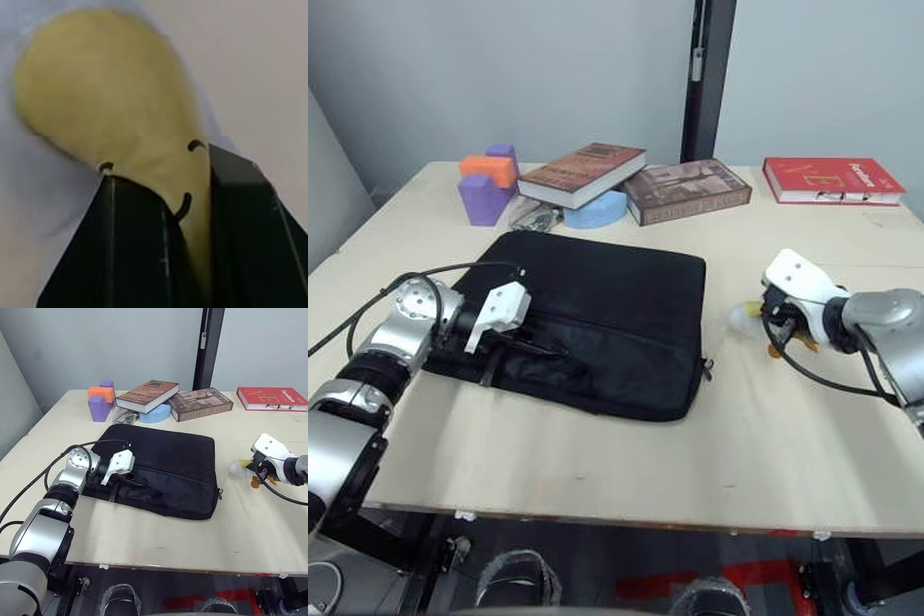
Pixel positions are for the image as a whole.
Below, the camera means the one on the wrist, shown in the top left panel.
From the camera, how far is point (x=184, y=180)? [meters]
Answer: 0.075 m
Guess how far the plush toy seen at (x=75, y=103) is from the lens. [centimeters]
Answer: 8.6 cm
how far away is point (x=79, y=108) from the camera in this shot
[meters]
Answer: 0.086 m
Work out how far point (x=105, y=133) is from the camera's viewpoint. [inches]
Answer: 3.2 in
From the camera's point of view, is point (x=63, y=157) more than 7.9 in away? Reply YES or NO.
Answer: NO
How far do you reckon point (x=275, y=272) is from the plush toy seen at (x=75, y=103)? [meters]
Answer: 0.036 m
